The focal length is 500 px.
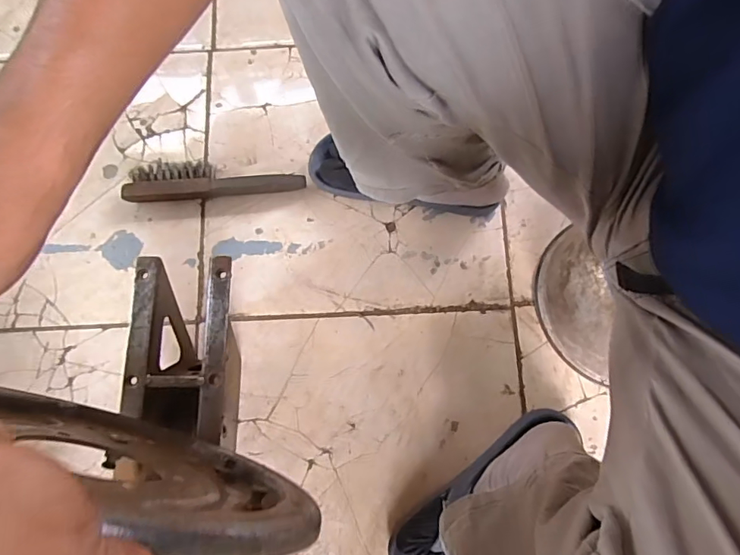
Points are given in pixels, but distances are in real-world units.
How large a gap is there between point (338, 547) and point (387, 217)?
16.11 inches

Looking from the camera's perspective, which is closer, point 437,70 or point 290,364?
point 437,70

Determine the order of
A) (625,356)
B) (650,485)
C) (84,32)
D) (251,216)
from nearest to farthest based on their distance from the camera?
1. (84,32)
2. (650,485)
3. (625,356)
4. (251,216)

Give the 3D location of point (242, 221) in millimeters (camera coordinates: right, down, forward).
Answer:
(-173, -75, 673)

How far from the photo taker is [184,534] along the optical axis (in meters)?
0.214

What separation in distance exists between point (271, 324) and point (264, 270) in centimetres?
7.3

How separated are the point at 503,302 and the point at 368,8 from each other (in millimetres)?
458

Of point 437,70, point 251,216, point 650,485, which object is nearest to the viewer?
point 650,485

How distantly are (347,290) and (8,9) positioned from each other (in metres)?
0.675

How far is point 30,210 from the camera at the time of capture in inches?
8.58

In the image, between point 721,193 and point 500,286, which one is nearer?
point 721,193

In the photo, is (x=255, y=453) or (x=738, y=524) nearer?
(x=738, y=524)

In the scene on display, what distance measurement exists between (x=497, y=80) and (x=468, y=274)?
1.194ft

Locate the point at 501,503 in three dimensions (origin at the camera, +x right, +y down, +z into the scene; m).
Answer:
(0.113, 0.194, 0.427)

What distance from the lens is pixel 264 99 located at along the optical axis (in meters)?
0.720

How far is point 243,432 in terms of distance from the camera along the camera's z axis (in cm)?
61.0

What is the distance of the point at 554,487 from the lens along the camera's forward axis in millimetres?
360

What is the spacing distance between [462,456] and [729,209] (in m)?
0.416

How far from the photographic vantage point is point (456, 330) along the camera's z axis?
24.87 inches

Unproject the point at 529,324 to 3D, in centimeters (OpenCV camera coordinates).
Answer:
(20.4, 6.1, 63.6)

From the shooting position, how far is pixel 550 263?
2.095 feet

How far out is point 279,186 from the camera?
66.8 cm

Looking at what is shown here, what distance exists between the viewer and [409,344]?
2.064ft
